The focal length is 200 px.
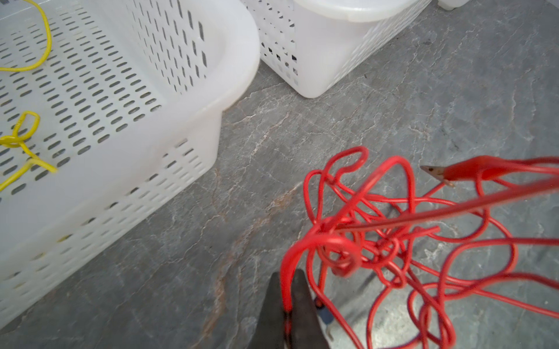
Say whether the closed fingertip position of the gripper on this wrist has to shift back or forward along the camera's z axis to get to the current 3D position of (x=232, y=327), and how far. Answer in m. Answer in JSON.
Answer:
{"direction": "forward", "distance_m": 0.036}

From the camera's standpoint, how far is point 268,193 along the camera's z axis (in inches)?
6.48

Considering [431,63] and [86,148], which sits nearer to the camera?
[86,148]

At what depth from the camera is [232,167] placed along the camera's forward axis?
0.561 ft

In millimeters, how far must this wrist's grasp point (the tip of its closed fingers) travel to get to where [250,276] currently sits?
56

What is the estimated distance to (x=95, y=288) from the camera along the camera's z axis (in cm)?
13.3

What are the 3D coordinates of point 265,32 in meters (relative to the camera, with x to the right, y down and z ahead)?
(-0.015, -0.106, 0.160)

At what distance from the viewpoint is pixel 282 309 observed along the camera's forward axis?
0.072m

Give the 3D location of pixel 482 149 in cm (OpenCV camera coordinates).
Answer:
(19.8, -2.0, 19.5)

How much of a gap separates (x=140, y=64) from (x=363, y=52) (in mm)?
214

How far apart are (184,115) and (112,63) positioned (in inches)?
8.18

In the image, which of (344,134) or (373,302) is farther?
(344,134)

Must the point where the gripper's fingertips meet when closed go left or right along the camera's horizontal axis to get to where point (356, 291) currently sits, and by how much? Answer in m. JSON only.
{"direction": "right", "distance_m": 0.054}

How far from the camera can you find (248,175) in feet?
0.555

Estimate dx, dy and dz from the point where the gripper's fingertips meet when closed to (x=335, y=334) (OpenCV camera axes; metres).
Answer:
(0.036, 0.051, 0.038)

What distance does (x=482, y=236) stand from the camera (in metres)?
0.163

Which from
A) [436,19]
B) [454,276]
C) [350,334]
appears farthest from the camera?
[436,19]

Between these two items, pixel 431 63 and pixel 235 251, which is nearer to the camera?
pixel 235 251

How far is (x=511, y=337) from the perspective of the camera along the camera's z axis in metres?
0.138

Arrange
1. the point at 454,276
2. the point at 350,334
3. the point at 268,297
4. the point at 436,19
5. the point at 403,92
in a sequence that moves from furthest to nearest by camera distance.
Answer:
the point at 436,19, the point at 403,92, the point at 454,276, the point at 350,334, the point at 268,297

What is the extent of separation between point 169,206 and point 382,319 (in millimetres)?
175

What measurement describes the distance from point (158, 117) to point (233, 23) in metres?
0.049

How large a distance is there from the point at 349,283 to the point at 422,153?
134mm

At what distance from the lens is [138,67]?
19.5cm

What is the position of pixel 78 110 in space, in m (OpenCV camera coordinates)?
(-0.182, -0.051, 0.174)

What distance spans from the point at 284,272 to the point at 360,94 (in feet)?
0.642

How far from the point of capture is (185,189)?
0.532 feet
